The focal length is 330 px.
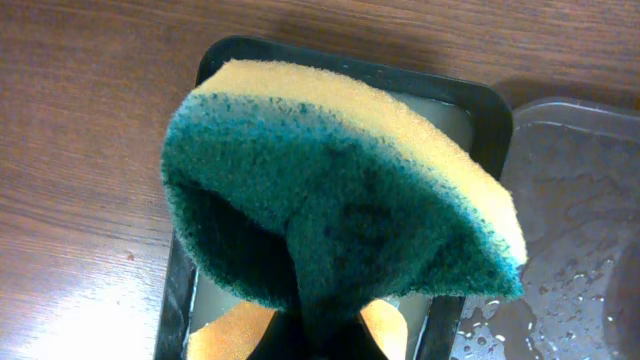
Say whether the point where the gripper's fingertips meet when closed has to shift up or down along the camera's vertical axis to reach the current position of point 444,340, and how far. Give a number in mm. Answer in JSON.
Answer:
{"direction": "down", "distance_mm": 75}

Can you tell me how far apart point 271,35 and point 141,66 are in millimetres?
99

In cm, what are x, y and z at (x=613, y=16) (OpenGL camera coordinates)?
(19.9, 11.2, -21.9)

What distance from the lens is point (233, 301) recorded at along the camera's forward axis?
9.63 inches

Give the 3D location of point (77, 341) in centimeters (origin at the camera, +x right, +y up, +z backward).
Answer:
(-19.8, -13.1, -26.1)

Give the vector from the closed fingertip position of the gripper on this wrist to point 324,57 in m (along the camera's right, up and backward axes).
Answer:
(0.003, 0.113, -0.112)

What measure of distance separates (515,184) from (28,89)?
14.48 inches

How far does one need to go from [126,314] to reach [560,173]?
1.131ft

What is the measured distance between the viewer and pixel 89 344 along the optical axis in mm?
261

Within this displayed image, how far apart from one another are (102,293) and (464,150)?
29.7 cm

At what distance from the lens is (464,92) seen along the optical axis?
0.653 ft

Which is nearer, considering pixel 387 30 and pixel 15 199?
pixel 387 30

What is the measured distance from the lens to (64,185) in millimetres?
249

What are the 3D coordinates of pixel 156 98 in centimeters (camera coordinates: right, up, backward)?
(-12.2, 6.1, -24.0)

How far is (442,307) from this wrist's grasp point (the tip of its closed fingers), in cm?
16.7

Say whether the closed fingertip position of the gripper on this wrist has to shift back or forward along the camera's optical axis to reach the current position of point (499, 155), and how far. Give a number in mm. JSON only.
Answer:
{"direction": "forward", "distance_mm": 103}

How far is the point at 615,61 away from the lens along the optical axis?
0.222 metres

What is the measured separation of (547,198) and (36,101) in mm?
385

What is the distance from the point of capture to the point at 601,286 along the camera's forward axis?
0.766 ft

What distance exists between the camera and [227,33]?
233 mm

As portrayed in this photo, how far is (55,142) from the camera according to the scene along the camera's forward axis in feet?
0.808

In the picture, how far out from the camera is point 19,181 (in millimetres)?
250

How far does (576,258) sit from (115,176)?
34.7 cm

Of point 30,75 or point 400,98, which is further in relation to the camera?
point 30,75

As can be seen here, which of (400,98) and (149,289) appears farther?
(149,289)
